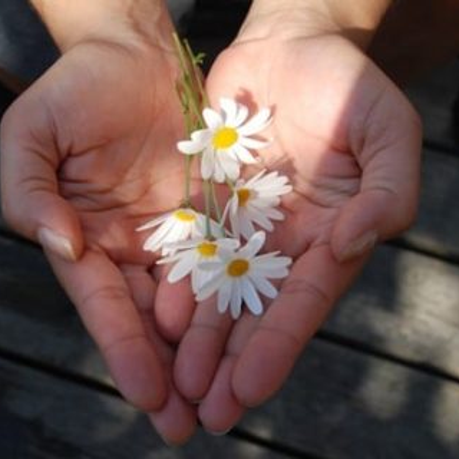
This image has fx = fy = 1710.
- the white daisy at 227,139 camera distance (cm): 73.7
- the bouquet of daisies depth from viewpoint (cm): 72.7
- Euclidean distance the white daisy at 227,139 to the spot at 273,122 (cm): 2.6
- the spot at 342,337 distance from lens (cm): 89.3
